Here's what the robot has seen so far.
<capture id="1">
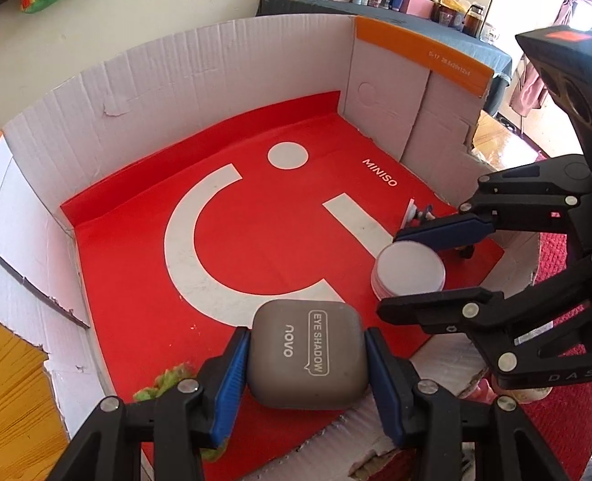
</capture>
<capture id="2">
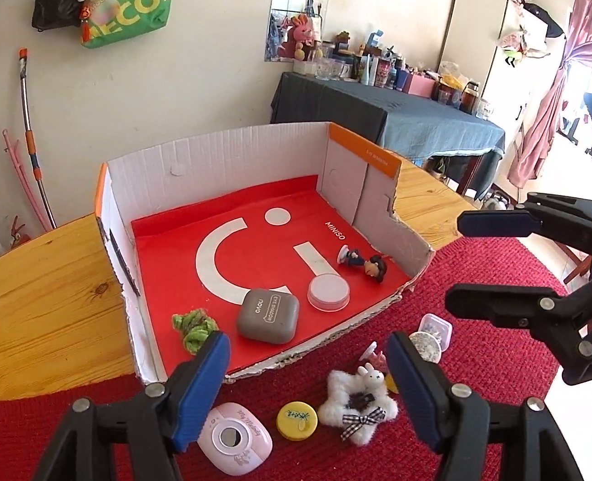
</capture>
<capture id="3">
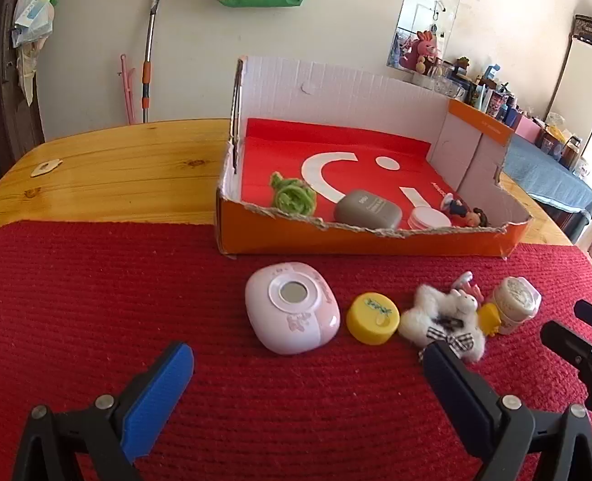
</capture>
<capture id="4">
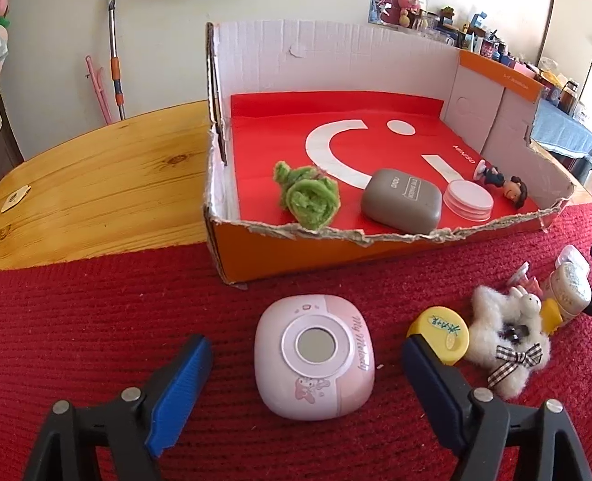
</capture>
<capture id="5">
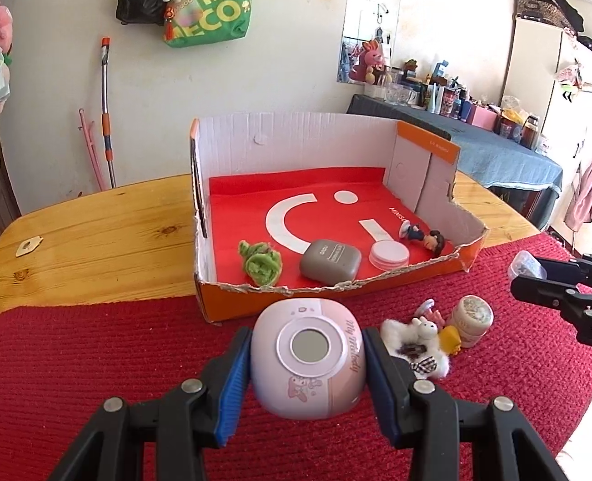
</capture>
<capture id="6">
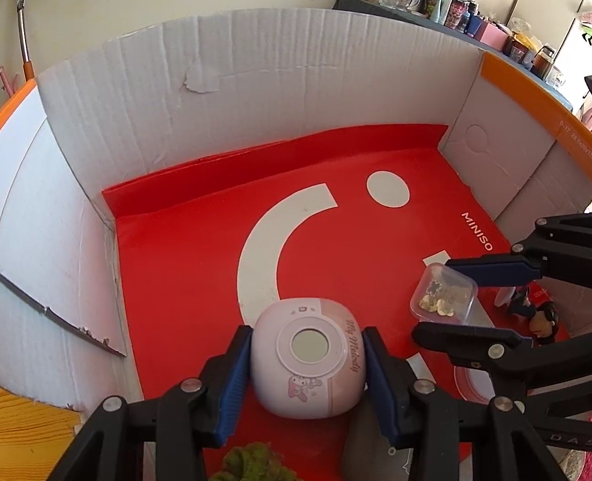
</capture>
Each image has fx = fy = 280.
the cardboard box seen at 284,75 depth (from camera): 132 millimeters
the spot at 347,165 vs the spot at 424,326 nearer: the spot at 424,326
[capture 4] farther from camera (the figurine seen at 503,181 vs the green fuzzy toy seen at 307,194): the figurine
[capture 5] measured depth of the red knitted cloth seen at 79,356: 160 millimeters
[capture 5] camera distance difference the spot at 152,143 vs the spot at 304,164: 742 millimeters
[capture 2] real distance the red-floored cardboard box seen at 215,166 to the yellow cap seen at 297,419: 277 millimeters
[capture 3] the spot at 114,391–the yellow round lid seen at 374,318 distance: 147 millimeters
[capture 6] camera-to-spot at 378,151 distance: 201 millimeters
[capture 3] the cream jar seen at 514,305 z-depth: 146 millimeters
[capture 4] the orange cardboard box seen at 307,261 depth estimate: 125 millimeters
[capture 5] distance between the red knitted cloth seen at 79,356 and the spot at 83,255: 153 millimeters
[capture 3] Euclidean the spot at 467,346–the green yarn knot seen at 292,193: 151 millimeters
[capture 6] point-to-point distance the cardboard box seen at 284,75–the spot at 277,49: 16 millimeters
